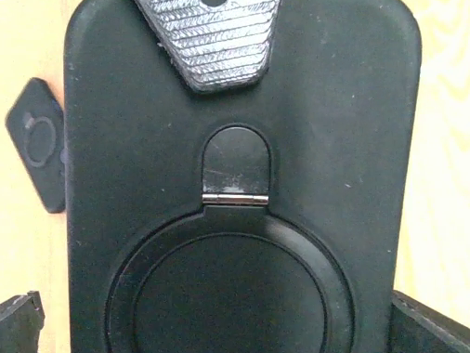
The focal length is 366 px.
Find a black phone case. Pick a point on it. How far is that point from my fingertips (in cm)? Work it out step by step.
Where the fingertips would meet: pixel (205, 315), depth ≈ 9.5 cm
Black phone case: pixel (242, 144), depth ≈ 7.9 cm
Ahead = object depth − fingertip depth = 7.9 − 9.5 = -1.6 cm
Right of the fingertips ≈ 0.8 cm
Down from the fingertips ≈ -4.3 cm
Total distance = √(ahead² + right² + down²) = √((-1.6)² + 0.8² + (-4.3)²) = 4.7 cm
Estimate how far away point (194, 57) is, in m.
0.07
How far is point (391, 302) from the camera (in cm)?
8.4
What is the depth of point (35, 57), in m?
0.42
